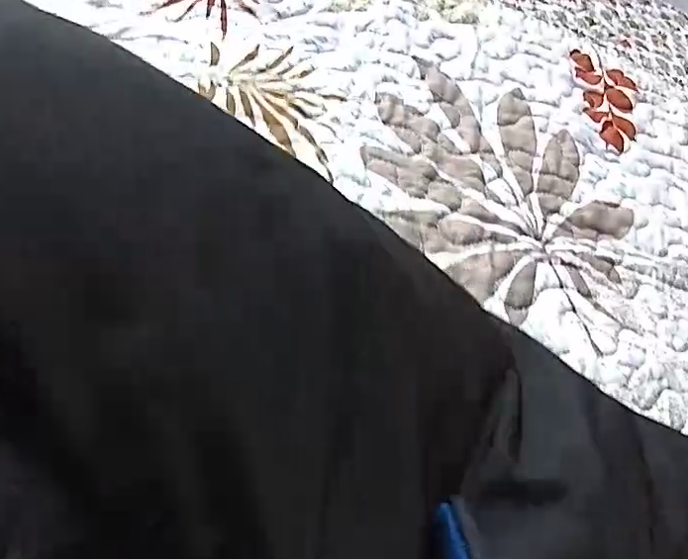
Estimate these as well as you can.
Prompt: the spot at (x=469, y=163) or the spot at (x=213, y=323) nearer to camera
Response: spot at (x=213, y=323)

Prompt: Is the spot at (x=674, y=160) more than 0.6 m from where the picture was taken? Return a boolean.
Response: False

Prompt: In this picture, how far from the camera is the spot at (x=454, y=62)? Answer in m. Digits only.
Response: 0.385

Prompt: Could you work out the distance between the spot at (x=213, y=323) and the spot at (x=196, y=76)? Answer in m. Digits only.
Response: 0.221

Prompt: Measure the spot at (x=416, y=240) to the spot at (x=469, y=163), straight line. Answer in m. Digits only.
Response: 0.074

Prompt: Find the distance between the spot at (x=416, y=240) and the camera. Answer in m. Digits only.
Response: 0.293

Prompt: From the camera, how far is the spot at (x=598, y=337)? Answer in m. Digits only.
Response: 0.293

